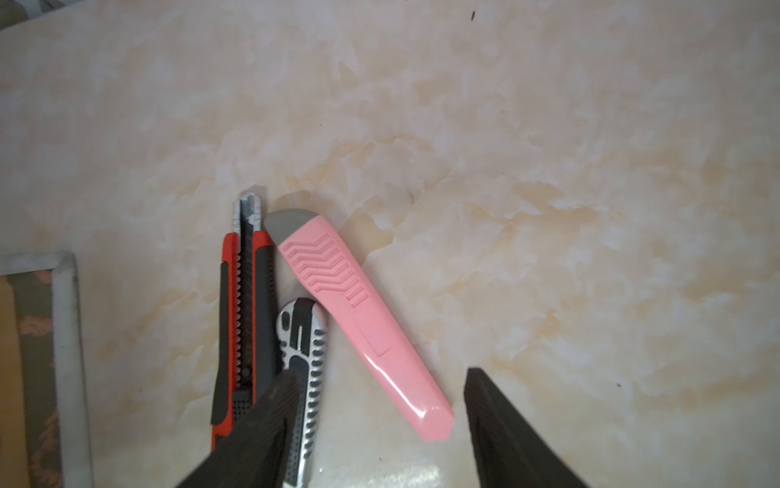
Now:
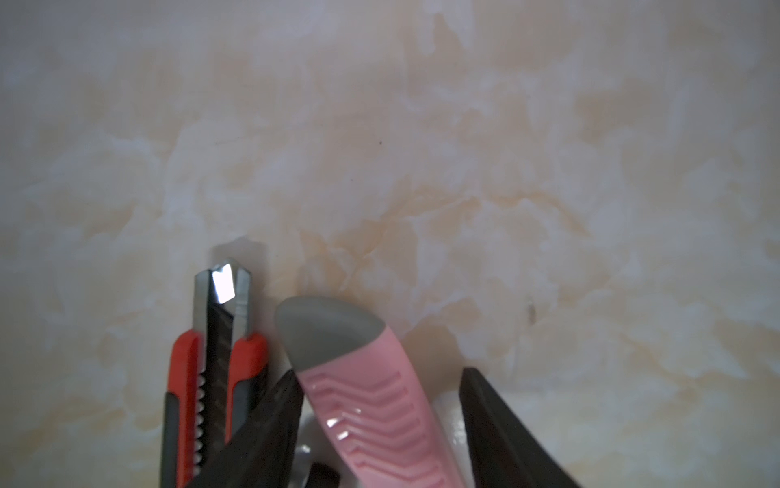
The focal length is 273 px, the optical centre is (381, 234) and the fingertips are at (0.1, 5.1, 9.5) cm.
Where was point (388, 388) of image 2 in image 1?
[323, 242]
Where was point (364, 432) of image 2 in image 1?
[315, 269]
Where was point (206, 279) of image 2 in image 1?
[239, 204]
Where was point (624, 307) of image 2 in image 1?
[461, 185]
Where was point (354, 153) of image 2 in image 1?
[308, 132]
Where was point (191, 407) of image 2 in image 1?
[234, 271]
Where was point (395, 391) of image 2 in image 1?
[327, 243]
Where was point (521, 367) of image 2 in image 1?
[412, 229]
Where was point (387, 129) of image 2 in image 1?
[323, 117]
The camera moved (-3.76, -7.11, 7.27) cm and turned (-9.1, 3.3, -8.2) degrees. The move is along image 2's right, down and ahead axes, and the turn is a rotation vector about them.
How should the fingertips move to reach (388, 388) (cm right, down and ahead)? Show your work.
In image 1: (323, 242)
Lens distortion: small
Corrected for the turn = (323, 242) rotated by (9.1, -3.3, 8.2) degrees = (308, 189)
Shift in y = 189 − 388 = -199 px
Pixels from centre = 189 − 234 = -45 px
Depth = (focal length × move down − pixels from centre × move ahead) / shift = (273 × (-7.11) − (-45) × 7.27) / (-199) = (-1941.03 − (-327.15)) / (-199) = -1613.88 / (-199) = 8.1 cm
Right of the camera ≈ 0.2 cm
Down from the camera ≈ 4.3 cm
Offset = (right, down, depth) − fingertips = (0.2, 4.3, 8.1) − (0.1, 5.1, 9.5) = (0.1, -0.8, -1.4) cm
Would the fingertips close on that exact spot? maybe
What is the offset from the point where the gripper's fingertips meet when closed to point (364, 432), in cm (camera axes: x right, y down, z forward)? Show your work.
In image 1: (315, 269)
Lens distortion: small
Corrected for the turn = (315, 269) rotated by (9.1, -3.3, 8.2) degrees = (297, 215)
Shift in y = 215 − 432 = -217 px
Pixels from centre = 215 − 234 = -19 px
Depth = (focal length × move down − pixels from centre × move ahead) / shift = (273 × (-7.11) − (-19) × 7.27) / (-217) = (-1941.03 − (-138.13)) / (-217) = -1802.9 / (-217) = 8.3 cm
Right of the camera ≈ -0.5 cm
Down from the camera ≈ 5.6 cm
Offset = (right, down, depth) − fingertips = (-0.5, 5.6, 8.3) − (0.1, 5.1, 9.5) = (-0.6, 0.5, -1.2) cm
Would the fingertips close on that exact spot? yes
